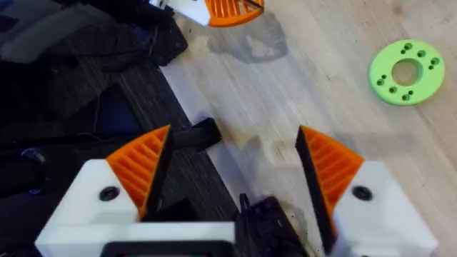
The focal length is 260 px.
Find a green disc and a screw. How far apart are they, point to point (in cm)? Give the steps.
Green disc: at (413, 51), depth ≈ 35.1 cm
Screw: at (110, 192), depth ≈ 11.8 cm
Gap in the image plane ≈ 32.6 cm
Depth gap = 35.1 - 11.8 = 23.3 cm
Total distance = √(gap in the image plane² + depth gap²) = √(32.6² + 23.3²) = 40.1 cm
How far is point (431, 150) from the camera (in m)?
0.37
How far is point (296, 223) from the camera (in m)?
0.42
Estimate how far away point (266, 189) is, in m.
0.43
